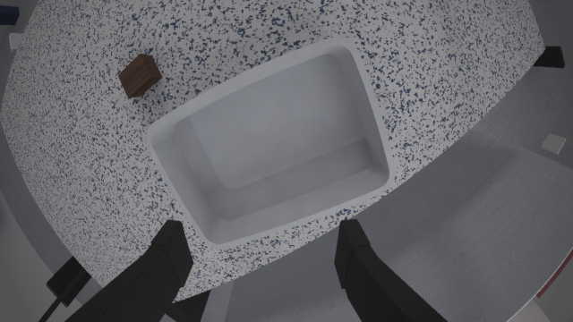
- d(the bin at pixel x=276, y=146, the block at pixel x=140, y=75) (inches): 7.9
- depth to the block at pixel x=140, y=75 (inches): 8.8
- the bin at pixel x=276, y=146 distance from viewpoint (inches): 10.9
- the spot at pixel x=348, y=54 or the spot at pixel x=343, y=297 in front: spot at pixel x=348, y=54
